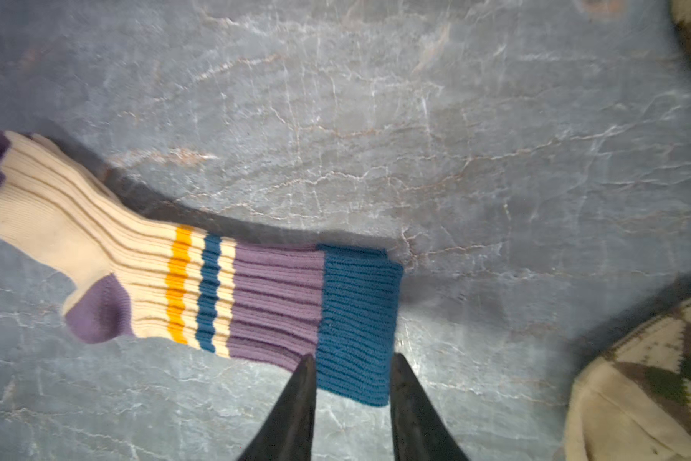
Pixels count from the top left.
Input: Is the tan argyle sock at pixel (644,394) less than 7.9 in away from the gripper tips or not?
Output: yes
